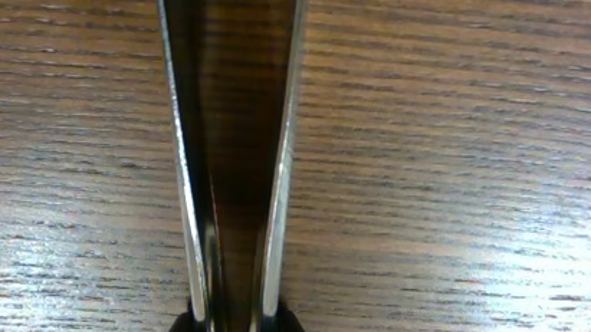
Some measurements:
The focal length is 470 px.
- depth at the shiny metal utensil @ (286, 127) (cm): 8.2
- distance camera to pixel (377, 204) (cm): 8.8
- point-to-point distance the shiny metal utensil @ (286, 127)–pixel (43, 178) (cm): 4.6
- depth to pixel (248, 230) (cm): 8.9
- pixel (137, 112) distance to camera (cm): 7.9
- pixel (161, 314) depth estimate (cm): 9.5
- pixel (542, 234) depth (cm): 9.3
